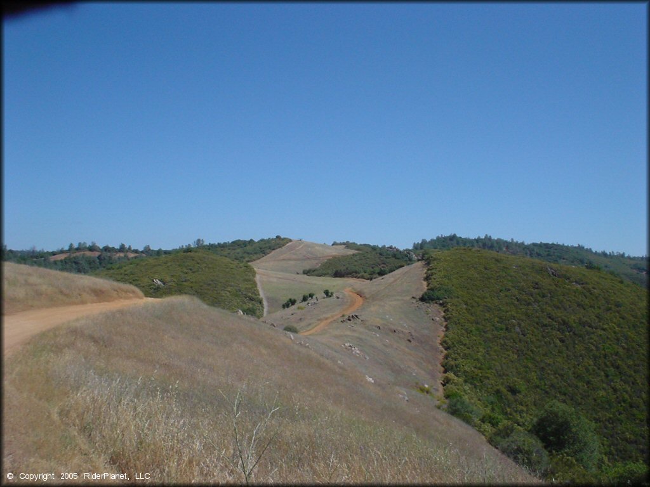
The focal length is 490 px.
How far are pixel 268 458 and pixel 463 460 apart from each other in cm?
367

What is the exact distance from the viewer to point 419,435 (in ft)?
51.7

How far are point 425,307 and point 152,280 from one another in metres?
31.1

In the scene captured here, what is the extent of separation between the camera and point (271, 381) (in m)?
18.2

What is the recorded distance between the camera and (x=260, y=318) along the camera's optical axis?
47969 mm

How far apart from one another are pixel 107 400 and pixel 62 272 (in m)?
7.91

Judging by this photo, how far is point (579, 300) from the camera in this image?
50344mm

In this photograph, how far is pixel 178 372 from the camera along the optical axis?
15031 millimetres

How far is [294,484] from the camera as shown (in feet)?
22.8

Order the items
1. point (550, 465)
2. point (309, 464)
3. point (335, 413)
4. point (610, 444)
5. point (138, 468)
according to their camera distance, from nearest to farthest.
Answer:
point (138, 468) → point (309, 464) → point (335, 413) → point (550, 465) → point (610, 444)

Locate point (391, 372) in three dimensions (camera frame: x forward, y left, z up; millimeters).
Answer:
(34812, -4719, -9190)

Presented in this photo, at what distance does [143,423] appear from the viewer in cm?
774

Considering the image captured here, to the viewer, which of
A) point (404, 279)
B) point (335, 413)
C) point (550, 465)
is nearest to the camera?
point (335, 413)

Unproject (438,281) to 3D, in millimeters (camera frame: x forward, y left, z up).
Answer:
(61812, -14394, -4851)

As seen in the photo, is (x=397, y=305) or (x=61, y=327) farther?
(x=397, y=305)

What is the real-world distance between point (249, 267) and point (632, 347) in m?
41.3

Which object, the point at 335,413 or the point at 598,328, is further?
the point at 598,328

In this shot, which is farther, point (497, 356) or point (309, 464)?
point (497, 356)

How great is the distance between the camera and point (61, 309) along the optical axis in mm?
16547

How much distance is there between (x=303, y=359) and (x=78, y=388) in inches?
688

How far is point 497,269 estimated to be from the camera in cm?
6406

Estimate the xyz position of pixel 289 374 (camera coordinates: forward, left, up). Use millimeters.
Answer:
(21312, 1562, -5709)

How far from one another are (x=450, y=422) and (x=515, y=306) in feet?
103
